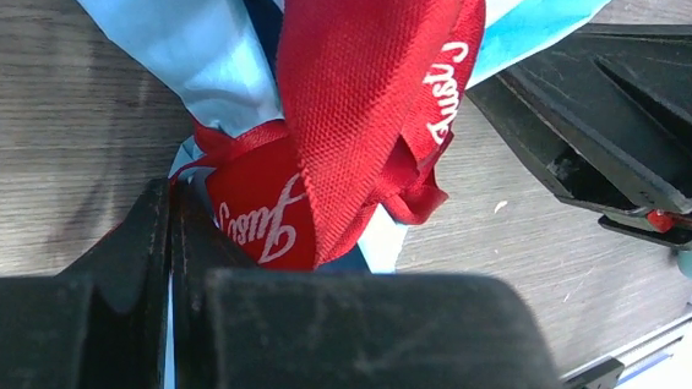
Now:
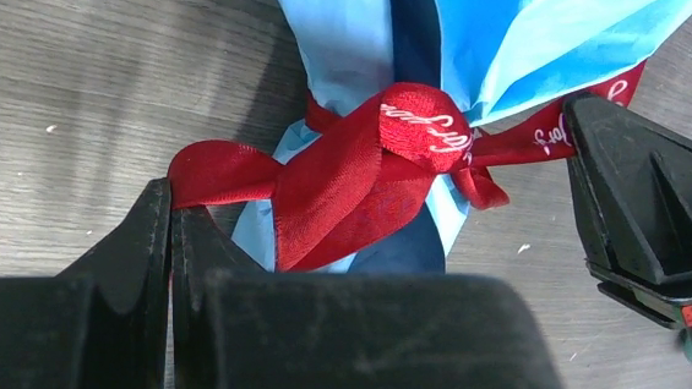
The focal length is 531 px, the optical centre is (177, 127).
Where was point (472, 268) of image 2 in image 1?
[446, 240]
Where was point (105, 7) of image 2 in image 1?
out of view
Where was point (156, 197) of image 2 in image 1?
on the gripper
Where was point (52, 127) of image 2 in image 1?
out of view
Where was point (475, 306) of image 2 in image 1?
on the gripper
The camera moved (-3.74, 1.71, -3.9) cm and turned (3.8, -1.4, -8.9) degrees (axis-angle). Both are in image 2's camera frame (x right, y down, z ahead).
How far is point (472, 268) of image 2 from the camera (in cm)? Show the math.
Same point in image 1: (446, 240)
Lens distortion: small
With the camera's turn undone = (446, 240) rotated by (-3.8, 1.4, 8.9) degrees = (444, 322)
Parallax in y = 322 - 268 = 54 px
Pixels from centre = 322 - 127 = 195 px
Depth = (focal length × move down - pixels from centre × move ahead) / parallax = (531 × 1.71 - 195 × (-3.9)) / 54 = (908.01 - (-760.5)) / 54 = 1668.51 / 54 = 30.9 cm
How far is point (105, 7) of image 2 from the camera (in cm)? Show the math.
Same point in image 1: out of view, so can't triangulate
Depth by eye ≈ 17.0 cm
